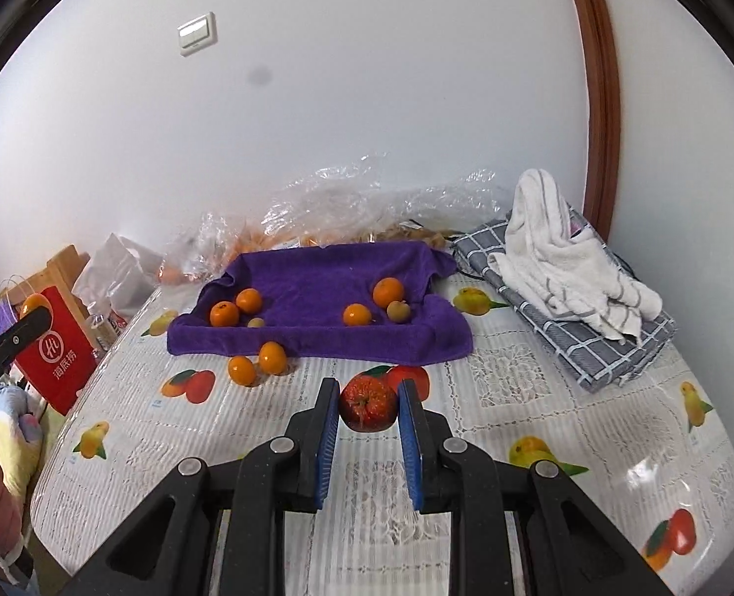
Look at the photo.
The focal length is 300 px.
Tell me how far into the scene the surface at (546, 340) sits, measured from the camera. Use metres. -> 0.297
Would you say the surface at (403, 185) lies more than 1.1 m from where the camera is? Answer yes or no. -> no
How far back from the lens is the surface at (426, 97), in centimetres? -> 45.9
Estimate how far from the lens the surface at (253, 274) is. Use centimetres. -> 50.8
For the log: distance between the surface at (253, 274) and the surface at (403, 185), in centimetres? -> 29.9
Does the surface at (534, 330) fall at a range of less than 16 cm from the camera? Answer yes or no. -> no
